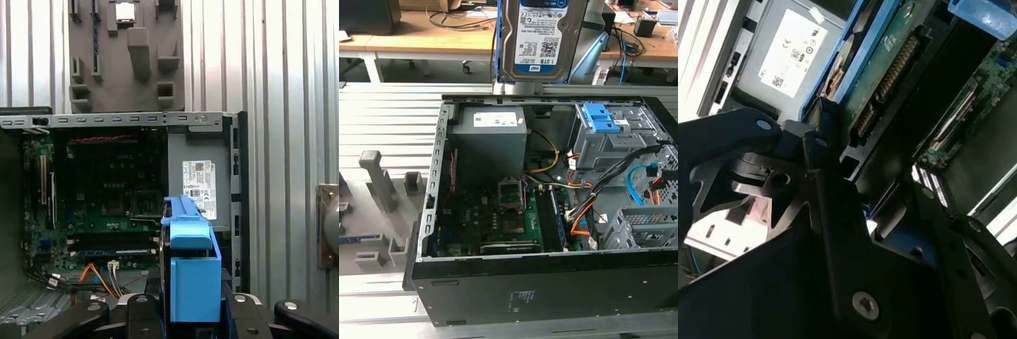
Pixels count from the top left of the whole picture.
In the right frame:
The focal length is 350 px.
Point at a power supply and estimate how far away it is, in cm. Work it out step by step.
Position in the image: (787, 46)
Edge pixels: (762, 102), (812, 1)
Apparent span = sqrt((812 - 762)^2 + (102 - 1)^2) = 113 px
Actual span ≈ 11.3 cm
Depth = focal length * actual span / apparent span = 350 * 11.3 / 113 = 35.0 cm
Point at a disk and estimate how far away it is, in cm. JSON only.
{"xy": [892, 60], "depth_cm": 11.9}
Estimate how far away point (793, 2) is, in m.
0.320
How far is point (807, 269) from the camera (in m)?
0.074
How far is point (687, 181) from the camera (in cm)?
7.7
